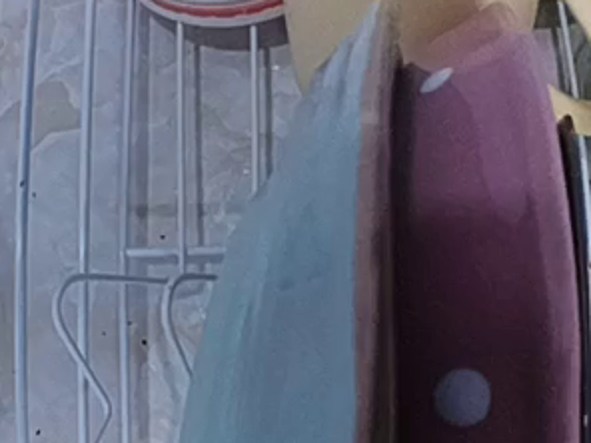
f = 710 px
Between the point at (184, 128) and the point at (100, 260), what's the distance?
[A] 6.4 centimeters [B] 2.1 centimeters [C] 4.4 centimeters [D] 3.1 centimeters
[A] 6.4 centimeters
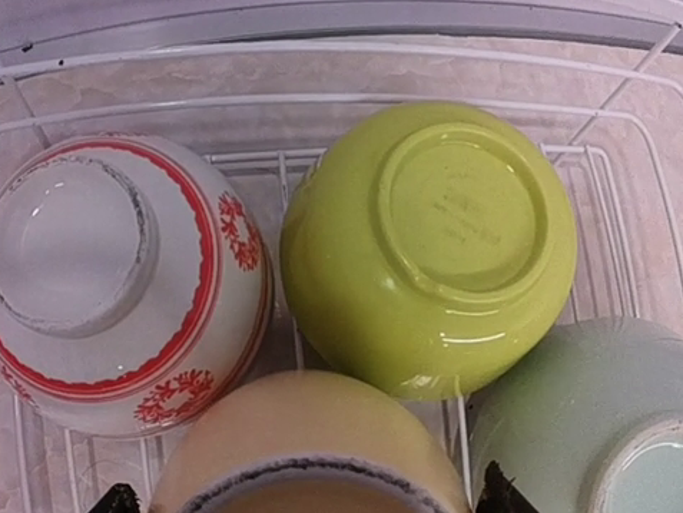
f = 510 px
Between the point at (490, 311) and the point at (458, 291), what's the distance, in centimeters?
1.3 centimeters
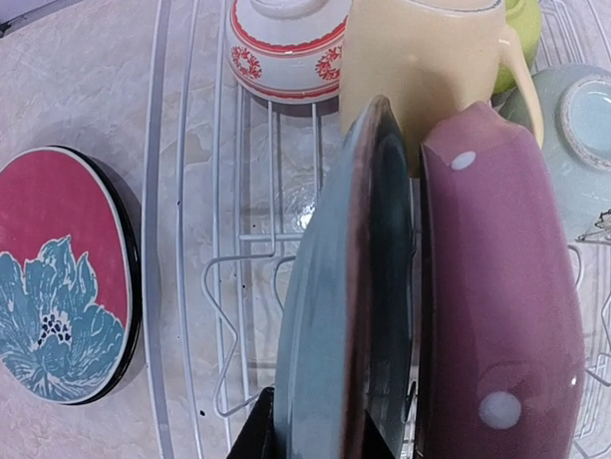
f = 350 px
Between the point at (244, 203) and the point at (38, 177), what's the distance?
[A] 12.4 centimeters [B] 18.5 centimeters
[B] 18.5 centimeters
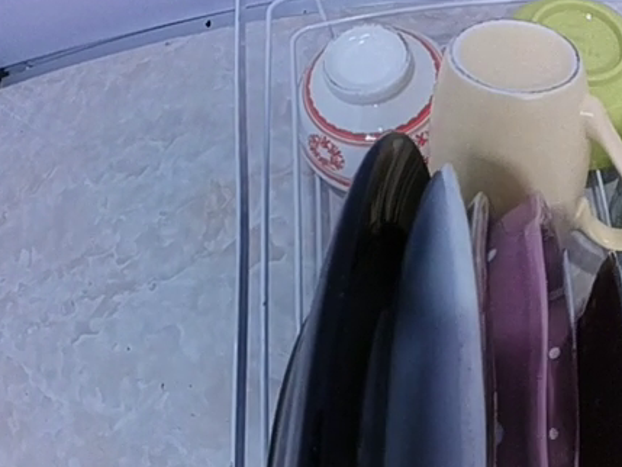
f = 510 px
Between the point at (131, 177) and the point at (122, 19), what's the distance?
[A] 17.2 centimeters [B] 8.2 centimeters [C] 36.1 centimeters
[A] 17.2 centimeters
